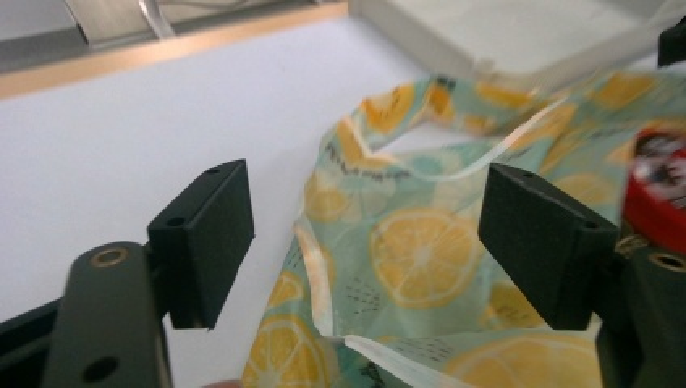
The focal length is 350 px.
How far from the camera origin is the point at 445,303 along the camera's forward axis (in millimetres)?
138

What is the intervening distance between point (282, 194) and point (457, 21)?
11.25 inches

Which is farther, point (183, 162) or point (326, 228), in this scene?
point (183, 162)

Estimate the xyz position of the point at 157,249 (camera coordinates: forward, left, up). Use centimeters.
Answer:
(7.1, 3.8, -1.1)

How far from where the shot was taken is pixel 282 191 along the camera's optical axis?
0.704 feet

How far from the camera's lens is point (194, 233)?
7.1 centimetres

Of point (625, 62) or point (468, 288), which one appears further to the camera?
point (625, 62)

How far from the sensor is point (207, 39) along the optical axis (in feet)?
1.045

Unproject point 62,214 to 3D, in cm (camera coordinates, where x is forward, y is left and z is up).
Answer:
(19.0, 15.4, -1.1)

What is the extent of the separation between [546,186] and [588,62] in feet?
0.969

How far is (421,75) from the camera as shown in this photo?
1.000 ft

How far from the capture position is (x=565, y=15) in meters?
0.405

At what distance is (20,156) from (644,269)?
29.5 cm

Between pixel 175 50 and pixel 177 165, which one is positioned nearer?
pixel 177 165

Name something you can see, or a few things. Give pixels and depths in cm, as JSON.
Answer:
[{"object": "lemon-print cloth", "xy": [421, 259], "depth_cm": 14.9}]

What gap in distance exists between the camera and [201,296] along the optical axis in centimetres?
7.5

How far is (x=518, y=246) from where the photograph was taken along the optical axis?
0.090m

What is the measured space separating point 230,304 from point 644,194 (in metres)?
0.188
